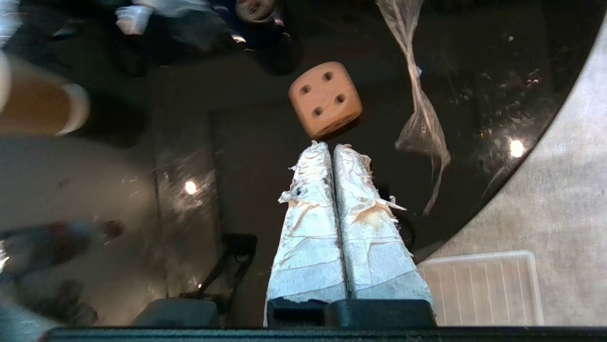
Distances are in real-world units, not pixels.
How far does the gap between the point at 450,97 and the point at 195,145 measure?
266mm

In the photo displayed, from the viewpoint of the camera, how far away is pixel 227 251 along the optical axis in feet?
1.071

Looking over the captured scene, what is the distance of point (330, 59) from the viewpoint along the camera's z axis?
311mm

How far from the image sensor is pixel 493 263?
676 mm

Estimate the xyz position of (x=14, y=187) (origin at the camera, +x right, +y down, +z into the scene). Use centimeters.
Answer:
(-35.2, 1.6, 36.9)

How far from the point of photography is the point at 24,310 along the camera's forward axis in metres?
0.374

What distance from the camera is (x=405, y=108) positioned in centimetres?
29.6

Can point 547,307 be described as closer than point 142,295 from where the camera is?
No

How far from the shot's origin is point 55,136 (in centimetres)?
36.0

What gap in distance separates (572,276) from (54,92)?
954mm

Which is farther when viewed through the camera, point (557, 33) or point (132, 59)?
point (132, 59)

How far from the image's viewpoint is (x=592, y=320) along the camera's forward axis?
649 millimetres

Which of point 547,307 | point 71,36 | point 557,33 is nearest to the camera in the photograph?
point 557,33

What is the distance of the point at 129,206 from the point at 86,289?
0.112 meters

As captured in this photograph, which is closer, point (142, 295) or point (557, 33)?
point (557, 33)

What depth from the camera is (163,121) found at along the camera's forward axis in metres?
0.342

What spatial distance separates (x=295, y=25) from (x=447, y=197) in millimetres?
227

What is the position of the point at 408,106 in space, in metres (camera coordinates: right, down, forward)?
(0.101, -0.065, 0.295)

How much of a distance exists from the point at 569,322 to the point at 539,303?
0.218ft

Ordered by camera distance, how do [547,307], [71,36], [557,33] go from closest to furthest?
[557,33]
[71,36]
[547,307]

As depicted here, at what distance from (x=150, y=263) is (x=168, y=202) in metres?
0.072

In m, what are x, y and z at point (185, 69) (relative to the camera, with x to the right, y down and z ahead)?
(-0.131, -0.115, 0.335)

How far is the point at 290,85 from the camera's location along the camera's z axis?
317mm
